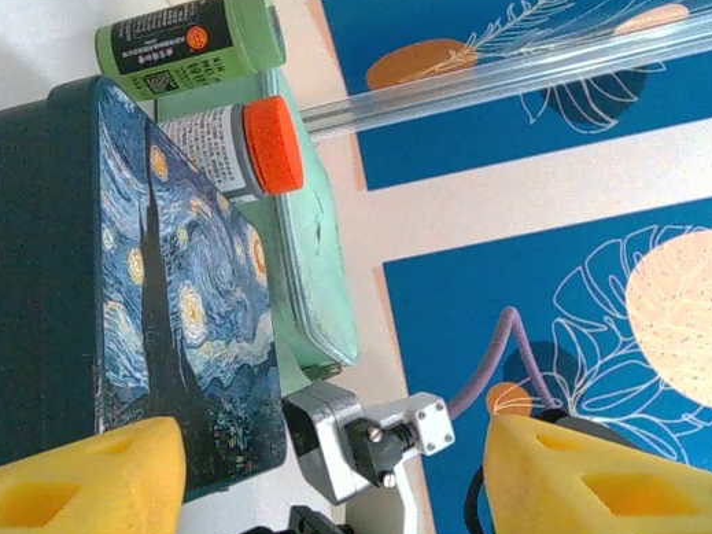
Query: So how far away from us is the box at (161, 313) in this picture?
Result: 16.6 centimeters
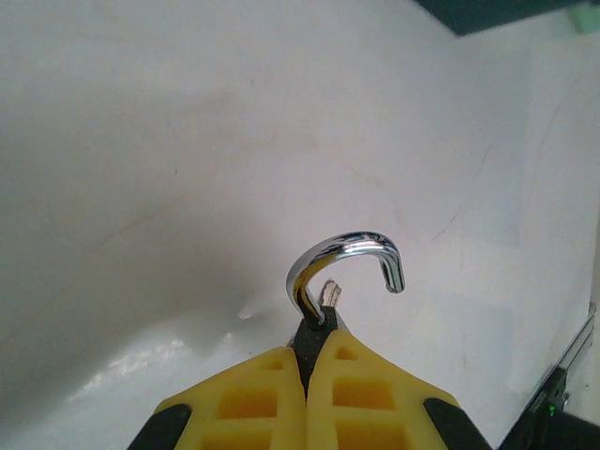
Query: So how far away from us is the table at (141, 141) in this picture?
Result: 9.7 centimeters
